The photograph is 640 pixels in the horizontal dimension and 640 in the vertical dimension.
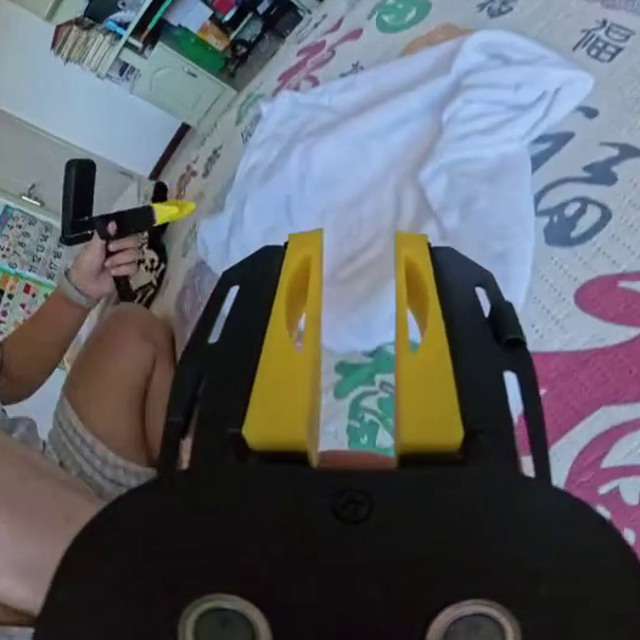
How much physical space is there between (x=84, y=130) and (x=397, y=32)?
2844mm

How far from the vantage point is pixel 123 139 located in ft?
7.519

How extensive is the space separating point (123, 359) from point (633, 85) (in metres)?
0.680

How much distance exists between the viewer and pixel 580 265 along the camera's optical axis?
0.168 meters

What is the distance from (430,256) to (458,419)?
52 mm

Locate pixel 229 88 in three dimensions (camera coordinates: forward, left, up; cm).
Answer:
(182.0, 63.1, 144.3)

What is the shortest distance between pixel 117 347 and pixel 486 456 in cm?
55.9

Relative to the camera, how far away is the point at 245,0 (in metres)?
1.316

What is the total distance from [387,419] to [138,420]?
1.347ft

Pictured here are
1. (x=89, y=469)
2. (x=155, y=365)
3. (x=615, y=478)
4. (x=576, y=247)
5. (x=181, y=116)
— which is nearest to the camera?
(x=615, y=478)

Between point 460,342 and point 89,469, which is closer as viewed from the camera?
point 460,342

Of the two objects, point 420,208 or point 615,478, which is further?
point 420,208

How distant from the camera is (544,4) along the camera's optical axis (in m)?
0.189

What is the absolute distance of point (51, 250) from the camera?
173.9cm

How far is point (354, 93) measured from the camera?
1.118 feet

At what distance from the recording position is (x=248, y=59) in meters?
1.947

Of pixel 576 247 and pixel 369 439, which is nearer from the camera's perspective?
pixel 576 247

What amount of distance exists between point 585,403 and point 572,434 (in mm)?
20

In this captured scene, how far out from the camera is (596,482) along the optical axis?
145 mm

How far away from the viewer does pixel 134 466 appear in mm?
463

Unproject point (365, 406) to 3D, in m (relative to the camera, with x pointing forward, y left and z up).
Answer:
(0.267, -0.034, -0.069)

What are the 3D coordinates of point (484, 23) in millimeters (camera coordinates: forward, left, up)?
(239, -171, 305)

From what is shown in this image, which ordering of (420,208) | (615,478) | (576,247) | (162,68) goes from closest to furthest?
(615,478) → (576,247) → (420,208) → (162,68)
